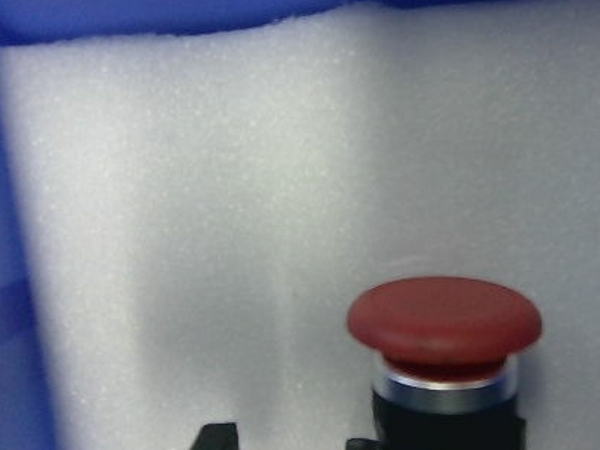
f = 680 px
From this vantage point, how far off is the red-capped button at (x=456, y=328) in millimeters? The camera is 125 mm from the red-capped button at (x=456, y=328).
Measure the red-capped button at (x=456, y=328) for me, longest side. Answer in millimeters. Somewhere around 38 mm.
